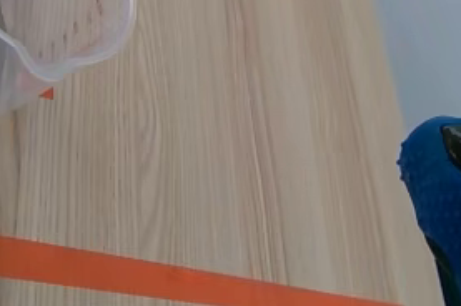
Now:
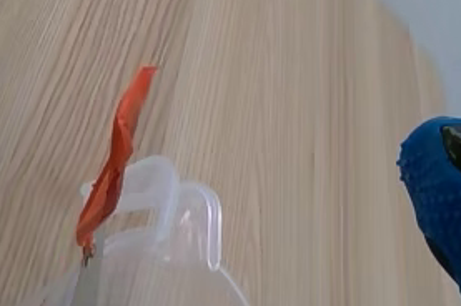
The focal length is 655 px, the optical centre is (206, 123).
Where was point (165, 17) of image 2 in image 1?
out of view
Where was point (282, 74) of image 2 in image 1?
out of view
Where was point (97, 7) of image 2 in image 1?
out of view
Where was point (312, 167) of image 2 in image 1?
out of view
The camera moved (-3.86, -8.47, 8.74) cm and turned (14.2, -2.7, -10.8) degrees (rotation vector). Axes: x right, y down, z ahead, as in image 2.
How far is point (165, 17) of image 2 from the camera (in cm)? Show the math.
Match in image 1: out of view, so can't triangulate
Depth ≈ 44.0 cm
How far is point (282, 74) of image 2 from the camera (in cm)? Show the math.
Match in image 1: out of view, so can't triangulate
Depth ≈ 52.3 cm
